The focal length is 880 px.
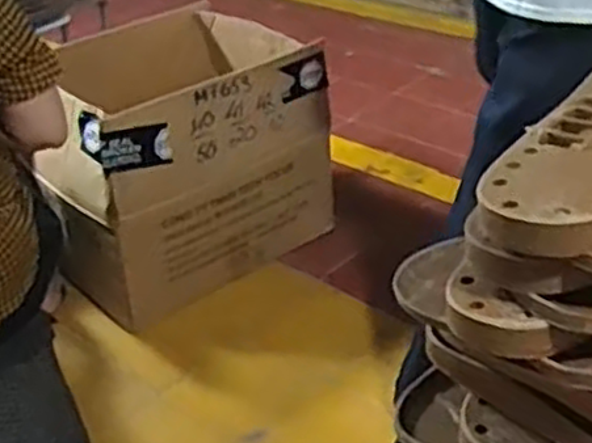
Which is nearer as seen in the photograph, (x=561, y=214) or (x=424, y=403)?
(x=561, y=214)

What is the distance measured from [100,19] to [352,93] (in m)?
0.87

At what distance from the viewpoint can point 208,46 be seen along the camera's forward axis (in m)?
1.89

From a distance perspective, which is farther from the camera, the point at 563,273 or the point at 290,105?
the point at 290,105

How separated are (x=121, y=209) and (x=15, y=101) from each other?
403 millimetres

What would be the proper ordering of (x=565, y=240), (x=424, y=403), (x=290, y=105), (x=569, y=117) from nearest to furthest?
1. (x=565, y=240)
2. (x=569, y=117)
3. (x=424, y=403)
4. (x=290, y=105)

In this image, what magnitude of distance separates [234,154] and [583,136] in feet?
3.90

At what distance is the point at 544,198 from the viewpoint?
15.24 inches

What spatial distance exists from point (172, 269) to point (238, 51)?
1.609 ft

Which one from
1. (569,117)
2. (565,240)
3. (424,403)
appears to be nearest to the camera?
(565,240)

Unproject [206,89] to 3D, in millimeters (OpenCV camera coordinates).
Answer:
(-156, -230, 1521)

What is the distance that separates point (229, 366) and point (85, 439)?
0.847ft

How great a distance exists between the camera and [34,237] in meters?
1.16

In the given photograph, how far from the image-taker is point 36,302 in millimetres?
1200

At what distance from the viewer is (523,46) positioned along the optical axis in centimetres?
113.0

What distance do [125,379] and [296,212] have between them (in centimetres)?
49.0

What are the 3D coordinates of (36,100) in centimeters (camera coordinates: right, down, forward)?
(-33.7, -15.7, 112.4)

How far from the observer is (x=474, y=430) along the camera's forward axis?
0.49 metres

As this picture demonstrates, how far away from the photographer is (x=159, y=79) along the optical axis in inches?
71.82

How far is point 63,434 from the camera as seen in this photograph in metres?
1.28

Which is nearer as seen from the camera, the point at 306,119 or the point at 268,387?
the point at 268,387

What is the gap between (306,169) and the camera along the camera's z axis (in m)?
1.74

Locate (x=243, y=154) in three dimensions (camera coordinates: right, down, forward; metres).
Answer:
(-0.097, -0.125, 1.619)
